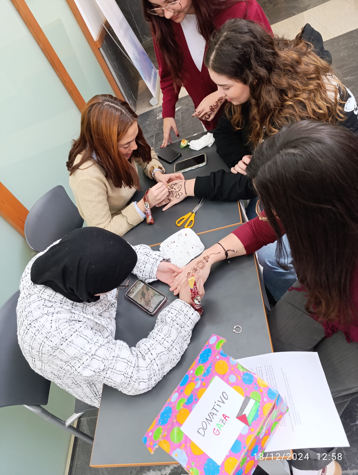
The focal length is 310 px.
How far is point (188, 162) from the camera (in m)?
1.80
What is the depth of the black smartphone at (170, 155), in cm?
194.4
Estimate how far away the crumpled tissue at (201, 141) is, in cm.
184.9
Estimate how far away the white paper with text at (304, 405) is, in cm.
91.7
